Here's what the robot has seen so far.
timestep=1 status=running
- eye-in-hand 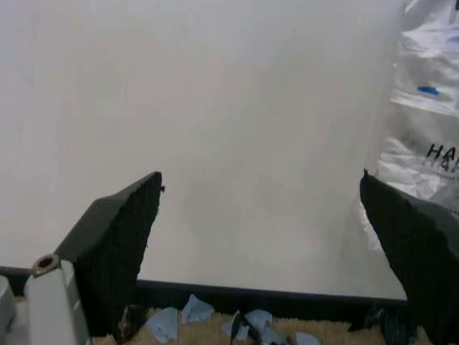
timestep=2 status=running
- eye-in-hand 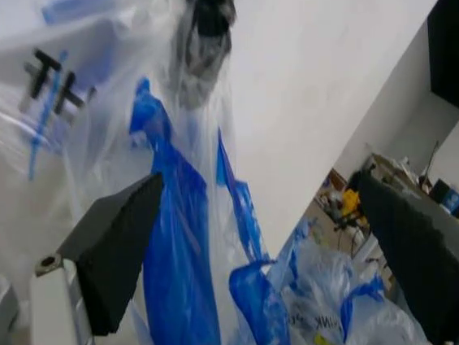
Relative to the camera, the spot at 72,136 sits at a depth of 0.221 m.
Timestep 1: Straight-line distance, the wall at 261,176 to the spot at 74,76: 0.276 m.
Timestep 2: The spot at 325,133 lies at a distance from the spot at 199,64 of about 0.370 m.
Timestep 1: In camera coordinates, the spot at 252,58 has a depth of 0.343 m.
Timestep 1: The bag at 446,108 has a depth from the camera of 0.305 m.
